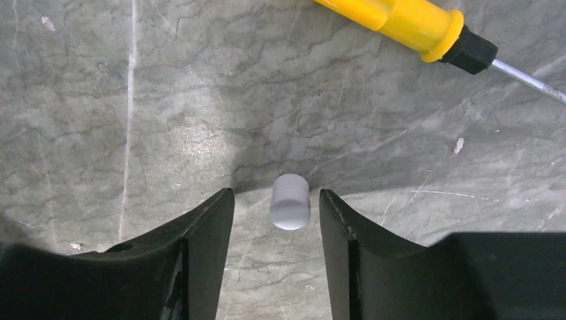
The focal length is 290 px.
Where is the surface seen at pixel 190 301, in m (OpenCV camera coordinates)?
(-0.028, 0.041, 0.082)

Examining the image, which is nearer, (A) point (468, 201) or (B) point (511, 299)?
(B) point (511, 299)

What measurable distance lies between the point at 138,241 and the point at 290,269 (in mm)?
122

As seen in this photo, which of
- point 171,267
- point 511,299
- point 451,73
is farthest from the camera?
point 451,73

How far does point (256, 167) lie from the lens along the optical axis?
14.9 centimetres

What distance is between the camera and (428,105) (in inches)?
5.15

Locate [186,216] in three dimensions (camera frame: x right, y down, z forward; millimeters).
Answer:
(-37, 21, 104)

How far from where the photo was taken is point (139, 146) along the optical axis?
0.473ft

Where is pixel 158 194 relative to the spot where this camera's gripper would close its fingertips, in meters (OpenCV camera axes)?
(-0.065, 0.001, 0.009)

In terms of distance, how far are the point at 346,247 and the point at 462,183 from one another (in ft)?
0.345

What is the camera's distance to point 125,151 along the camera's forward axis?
0.479 feet

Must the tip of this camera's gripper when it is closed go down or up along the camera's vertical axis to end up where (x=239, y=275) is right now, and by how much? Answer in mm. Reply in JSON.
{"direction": "down", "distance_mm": 58}

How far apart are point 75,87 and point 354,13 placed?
12.5 centimetres

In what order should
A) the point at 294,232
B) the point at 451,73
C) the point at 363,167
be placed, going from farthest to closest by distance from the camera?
the point at 294,232, the point at 363,167, the point at 451,73

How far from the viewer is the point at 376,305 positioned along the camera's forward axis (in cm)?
6.0

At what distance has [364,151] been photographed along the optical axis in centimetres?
14.3

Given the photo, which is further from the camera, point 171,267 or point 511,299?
point 171,267

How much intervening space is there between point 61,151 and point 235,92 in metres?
0.097

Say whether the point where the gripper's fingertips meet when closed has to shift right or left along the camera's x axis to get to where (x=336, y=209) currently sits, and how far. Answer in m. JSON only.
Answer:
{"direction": "right", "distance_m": 0.024}

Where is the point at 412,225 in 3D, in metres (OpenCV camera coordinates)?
(0.071, 0.038, 0.165)

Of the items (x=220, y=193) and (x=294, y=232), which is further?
(x=294, y=232)

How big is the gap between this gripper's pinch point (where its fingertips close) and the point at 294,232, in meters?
0.033

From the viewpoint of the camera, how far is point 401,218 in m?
0.163

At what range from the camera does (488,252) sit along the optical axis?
3.3 centimetres

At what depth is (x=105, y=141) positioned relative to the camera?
14.3 cm

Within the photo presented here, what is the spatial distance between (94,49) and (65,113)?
37 mm

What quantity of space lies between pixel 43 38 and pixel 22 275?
0.128m
